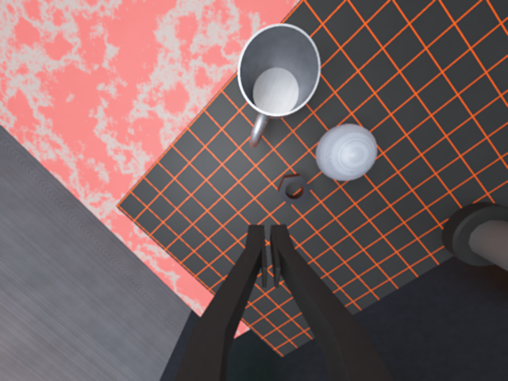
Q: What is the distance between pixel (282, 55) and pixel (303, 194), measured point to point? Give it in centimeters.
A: 16.5
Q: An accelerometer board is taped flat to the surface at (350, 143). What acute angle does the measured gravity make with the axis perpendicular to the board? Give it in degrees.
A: 25
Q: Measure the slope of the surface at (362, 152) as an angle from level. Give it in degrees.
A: 11
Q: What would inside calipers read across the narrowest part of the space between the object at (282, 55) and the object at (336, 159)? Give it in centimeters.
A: 4.4
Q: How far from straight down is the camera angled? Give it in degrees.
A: 15
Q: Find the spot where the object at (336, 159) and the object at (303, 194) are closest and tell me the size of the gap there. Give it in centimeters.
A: 2.4
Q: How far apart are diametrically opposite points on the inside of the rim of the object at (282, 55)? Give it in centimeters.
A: 6.9
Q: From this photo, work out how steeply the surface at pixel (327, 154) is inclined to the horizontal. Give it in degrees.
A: 53
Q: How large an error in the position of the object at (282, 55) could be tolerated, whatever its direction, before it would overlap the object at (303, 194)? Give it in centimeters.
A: 5.8
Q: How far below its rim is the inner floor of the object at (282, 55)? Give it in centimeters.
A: 7.8
